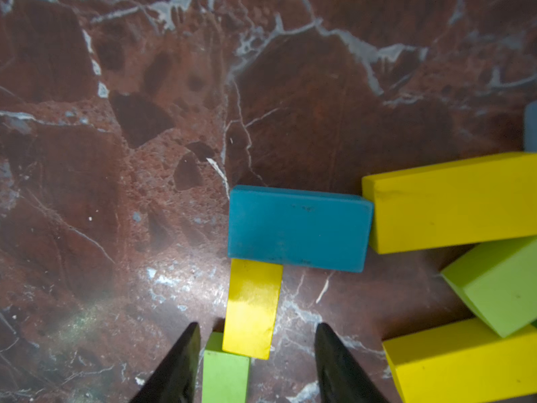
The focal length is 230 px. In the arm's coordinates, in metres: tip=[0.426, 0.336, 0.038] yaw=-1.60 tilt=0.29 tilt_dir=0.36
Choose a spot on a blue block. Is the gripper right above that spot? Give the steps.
Blue block: at (287, 227)
Going straight down, the gripper lands at: (261, 307)
Gap right in the picture: about 0.011 m
Gap up in the picture: about 0.039 m
Picture right, in the arm's axes = (cos(yaw), sin(yaw)) = (cos(-1.60), sin(-1.60)) = (-0.029, -1.000)
Picture up, in the arm's axes = (-sin(yaw), cos(yaw)) = (1.000, -0.029)
Move = gap right * picture right + gap up * picture up = 0.011 * (-0.029, -1.000) + 0.039 * (1.000, -0.029) = (0.039, -0.012) m
Goal = tip + move = (0.426, 0.336) + (0.039, -0.012) = (0.465, 0.324) m
Length of the move = sqrt(0.039^2 + (-0.012)^2) = 0.041 m
Lined up (within 0.02 m)? 0.041 >= 0.02, so no
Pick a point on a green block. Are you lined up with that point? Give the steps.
Green block: at (513, 279)
Going straight down, the gripper lands at: (261, 307)
Gap right in the picture: about 0.103 m
Gap up in the picture: about 0.022 m
Picture right, in the arm's axes = (cos(yaw), sin(yaw)) = (cos(-1.60), sin(-1.60)) = (-0.029, -1.000)
Picture up, in the arm's axes = (-sin(yaw), cos(yaw)) = (1.000, -0.029)
Move = gap right * picture right + gap up * picture up = 0.103 * (-0.029, -1.000) + 0.022 * (1.000, -0.029) = (0.019, -0.104) m
Goal = tip + move = (0.426, 0.336) + (0.019, -0.104) = (0.445, 0.232) m
Length of the move = sqrt(0.019^2 + (-0.104)^2) = 0.106 m
Lined up (within 0.02 m)? 0.106 >= 0.02, so no
